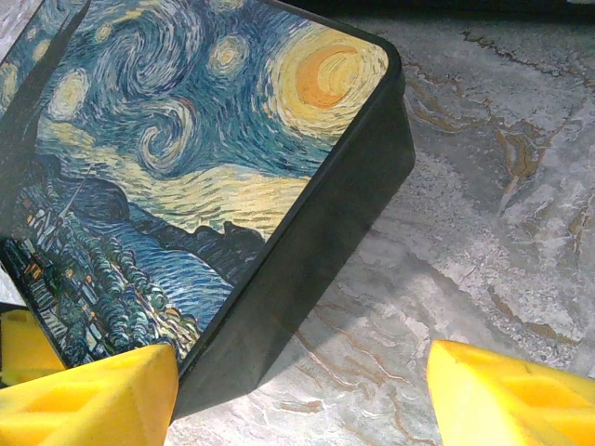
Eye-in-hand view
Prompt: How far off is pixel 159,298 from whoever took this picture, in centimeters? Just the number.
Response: 13.8

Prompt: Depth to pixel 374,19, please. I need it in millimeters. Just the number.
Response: 233

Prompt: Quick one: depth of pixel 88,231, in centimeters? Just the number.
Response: 16.3

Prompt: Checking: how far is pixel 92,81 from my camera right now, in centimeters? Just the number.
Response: 18.9

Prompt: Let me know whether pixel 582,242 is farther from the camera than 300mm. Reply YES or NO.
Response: NO

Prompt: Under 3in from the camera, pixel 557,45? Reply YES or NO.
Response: NO

